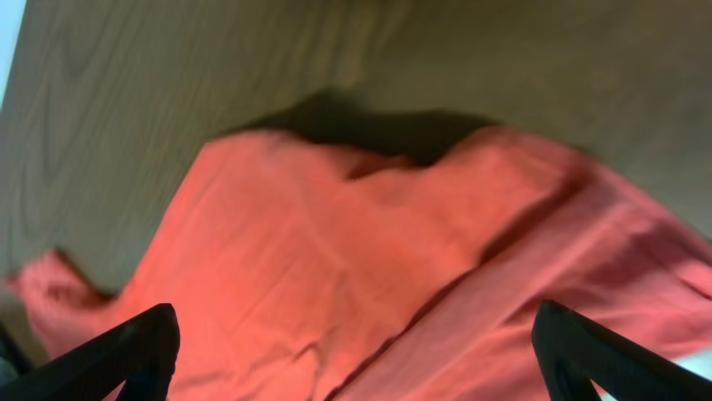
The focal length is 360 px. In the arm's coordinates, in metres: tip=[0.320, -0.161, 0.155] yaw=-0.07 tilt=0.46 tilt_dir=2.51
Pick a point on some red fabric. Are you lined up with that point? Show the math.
Red fabric: at (315, 238)
Going straight down, the gripper lands at: (445, 211)
Error right in the picture ≈ -0.103 m
Error up in the picture ≈ -0.034 m
Picture right, in the arm's axes = (cos(yaw), sin(yaw)) = (cos(-0.07), sin(-0.07)) = (0.998, -0.070)
Picture up, in the arm's axes = (-sin(yaw), cos(yaw)) = (0.070, 0.998)
Move = error right × picture right + error up × picture up = -0.103 × (0.998, -0.070) + (-0.034) × (0.070, 0.998) = (-0.105, -0.027) m
New position = tip + move = (0.320, -0.161) + (-0.105, -0.027) = (0.215, -0.188) m
Distance to move = √((-0.105)² + (-0.027)²) = 0.108 m
Lined up (within 0.02 m)? 0.108 ≥ 0.02, so no
